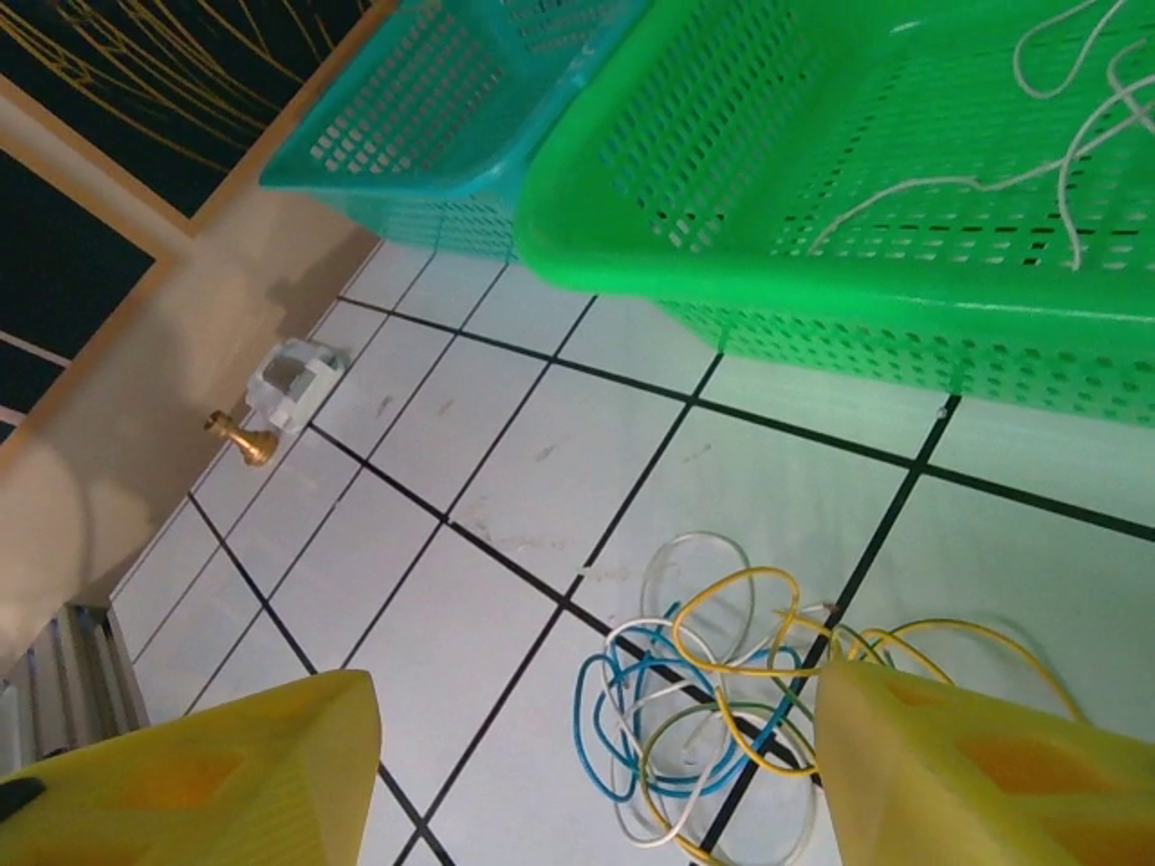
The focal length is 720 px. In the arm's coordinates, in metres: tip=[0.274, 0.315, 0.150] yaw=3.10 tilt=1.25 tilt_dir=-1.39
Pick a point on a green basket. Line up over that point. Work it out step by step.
Green basket: at (740, 121)
Going straight down, the gripper lands: below the picture
Error right in the picture ≈ 0.030 m
Error up in the picture ≈ 0.286 m
Picture right, in the arm's axes = (cos(yaw), sin(yaw)) = (cos(3.10), sin(3.10)) = (-0.999, 0.042)
Picture up, in the arm's axes = (-sin(yaw), cos(yaw)) = (-0.042, -0.999)
Move = error right × picture right + error up × picture up = 0.030 × (-0.999, 0.042) + 0.286 × (-0.042, -0.999) = (-0.042, -0.284) m
Target = tip + move = (0.274, 0.315) + (-0.042, -0.284) = (0.232, 0.031) m
Length of the move = √((-0.042)² + (-0.284)²) = 0.287 m
Lined up before moving (within 0.02 m)? 0.287 ≥ 0.02, so no
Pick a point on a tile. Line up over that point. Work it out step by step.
Tile: at (547, 491)
Going straight down, the gripper lands: below the picture
Error right in the picture ≈ -0.108 m
Error up in the picture ≈ 0.165 m
Picture right, in the arm's axes = (cos(yaw), sin(yaw)) = (cos(3.10), sin(3.10)) = (-0.999, 0.042)
Picture up, in the arm's axes = (-sin(yaw), cos(yaw)) = (-0.042, -0.999)
Move = error right × picture right + error up × picture up = -0.108 × (-0.999, 0.042) + 0.165 × (-0.042, -0.999) = (0.101, -0.169) m
Target = tip + move = (0.274, 0.315) + (0.101, -0.169) = (0.375, 0.146) m
Length of the move = √(0.101² + (-0.169)²) = 0.197 m
Lined up before moving (within 0.02 m)? 0.197 ≥ 0.02, so no
